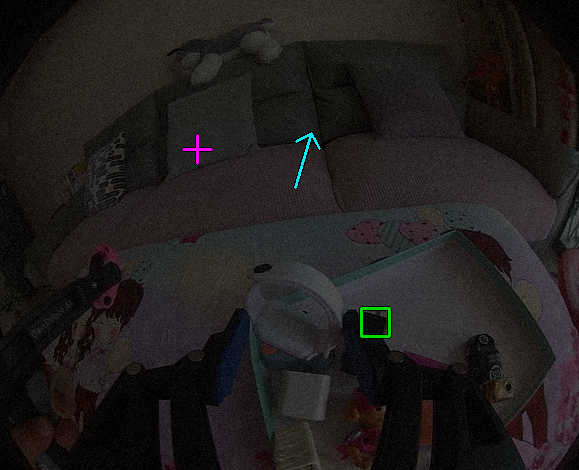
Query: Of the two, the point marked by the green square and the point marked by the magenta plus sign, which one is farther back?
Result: the point marked by the magenta plus sign
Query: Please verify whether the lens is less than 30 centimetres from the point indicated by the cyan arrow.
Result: nope
